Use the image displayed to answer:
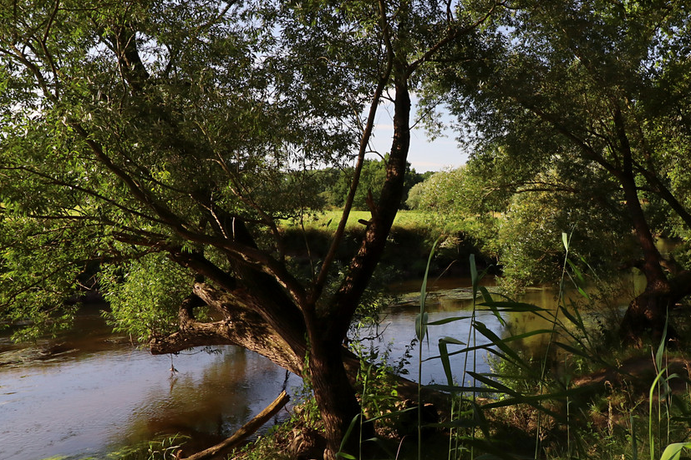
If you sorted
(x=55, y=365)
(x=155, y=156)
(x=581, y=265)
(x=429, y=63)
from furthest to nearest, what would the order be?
(x=55, y=365) > (x=429, y=63) > (x=155, y=156) > (x=581, y=265)

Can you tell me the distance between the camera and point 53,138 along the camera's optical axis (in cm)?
675

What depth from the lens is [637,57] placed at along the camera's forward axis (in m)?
9.09

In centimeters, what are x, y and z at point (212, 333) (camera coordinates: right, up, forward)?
(-241, -196, 1134)

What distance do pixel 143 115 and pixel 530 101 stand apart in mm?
5548

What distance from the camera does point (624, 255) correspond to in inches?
478

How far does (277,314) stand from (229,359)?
374 inches

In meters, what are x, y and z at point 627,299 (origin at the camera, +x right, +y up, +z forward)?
(8.53, -2.11, 15.51)

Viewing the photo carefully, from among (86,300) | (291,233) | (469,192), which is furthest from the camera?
(86,300)

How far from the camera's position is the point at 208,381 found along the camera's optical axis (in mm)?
15236

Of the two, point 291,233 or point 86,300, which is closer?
point 291,233

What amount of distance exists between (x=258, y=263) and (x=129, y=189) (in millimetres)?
1836

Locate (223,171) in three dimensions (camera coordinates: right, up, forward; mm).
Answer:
(-1396, 720, 7064)

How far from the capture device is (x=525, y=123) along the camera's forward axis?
9.40m

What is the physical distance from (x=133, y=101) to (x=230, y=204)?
1877 millimetres

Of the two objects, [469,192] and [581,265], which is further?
[469,192]

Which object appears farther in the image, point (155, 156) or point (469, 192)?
point (469, 192)

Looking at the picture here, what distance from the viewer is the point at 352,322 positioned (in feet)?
31.7

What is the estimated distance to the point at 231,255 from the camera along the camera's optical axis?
8.09 meters

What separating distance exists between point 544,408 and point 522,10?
324 inches

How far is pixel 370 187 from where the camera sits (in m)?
8.01

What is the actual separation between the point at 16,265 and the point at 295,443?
4.41 m

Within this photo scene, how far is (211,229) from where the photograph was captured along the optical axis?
856 cm
